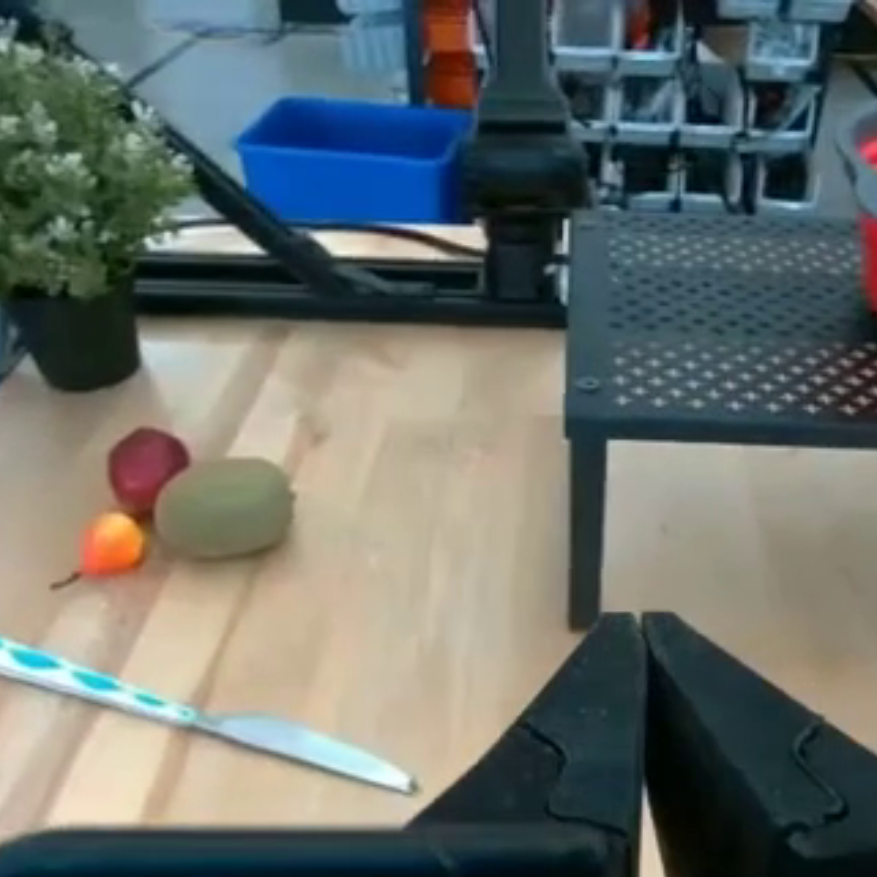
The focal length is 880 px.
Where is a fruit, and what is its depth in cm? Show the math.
Pixel: (225, 506)
Edge pixels: (157, 509), (290, 509)
Apparent size = 290 - 157 = 133 px
Real size ≈ 6.9 cm
Depth = focal length * real size / apparent size = 880 * 6.9 / 133 = 45.7 cm
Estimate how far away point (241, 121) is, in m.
3.48
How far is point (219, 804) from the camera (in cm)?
37.6
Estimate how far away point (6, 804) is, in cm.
37.1
